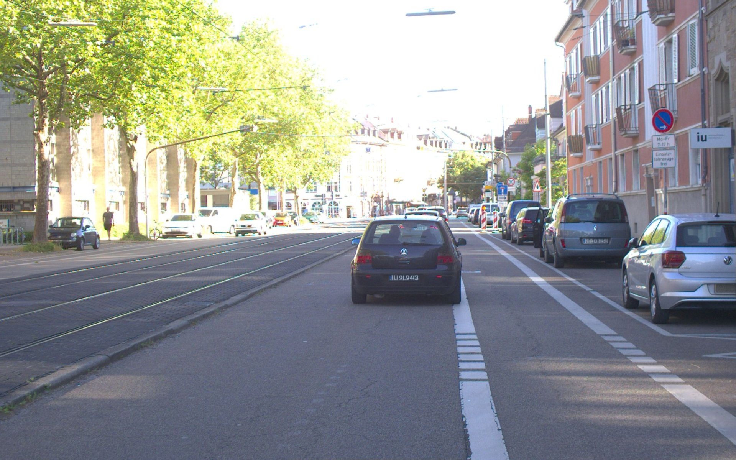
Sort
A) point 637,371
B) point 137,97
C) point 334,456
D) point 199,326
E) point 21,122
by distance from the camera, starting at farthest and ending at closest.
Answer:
point 21,122 → point 137,97 → point 199,326 → point 637,371 → point 334,456

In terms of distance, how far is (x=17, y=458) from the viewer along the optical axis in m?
8.12

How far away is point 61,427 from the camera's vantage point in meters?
9.14

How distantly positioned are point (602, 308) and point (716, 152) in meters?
17.6

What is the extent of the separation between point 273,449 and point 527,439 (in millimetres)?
1698

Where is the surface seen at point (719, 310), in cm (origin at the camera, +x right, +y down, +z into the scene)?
(444, 106, 1648)

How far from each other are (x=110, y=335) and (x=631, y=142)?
41.9 m

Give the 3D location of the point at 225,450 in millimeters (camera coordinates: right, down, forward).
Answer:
(-886, 1418, 8314)

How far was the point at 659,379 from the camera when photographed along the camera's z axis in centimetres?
1176

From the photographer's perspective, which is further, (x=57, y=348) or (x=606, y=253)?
(x=606, y=253)

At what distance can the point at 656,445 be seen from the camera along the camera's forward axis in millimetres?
8610

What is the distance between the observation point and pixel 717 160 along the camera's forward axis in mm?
35875

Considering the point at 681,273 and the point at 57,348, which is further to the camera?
the point at 681,273

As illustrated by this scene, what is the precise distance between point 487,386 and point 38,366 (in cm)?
400

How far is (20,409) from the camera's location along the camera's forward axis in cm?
969

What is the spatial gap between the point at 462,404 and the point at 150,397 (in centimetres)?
253

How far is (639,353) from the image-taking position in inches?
546

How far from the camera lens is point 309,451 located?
825 cm

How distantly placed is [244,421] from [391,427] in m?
1.10

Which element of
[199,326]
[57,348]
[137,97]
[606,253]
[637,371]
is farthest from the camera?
[137,97]

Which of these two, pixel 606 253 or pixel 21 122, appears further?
pixel 21 122

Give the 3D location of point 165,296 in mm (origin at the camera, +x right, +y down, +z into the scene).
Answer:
(-3175, 1116, 20778)

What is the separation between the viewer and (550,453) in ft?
26.8
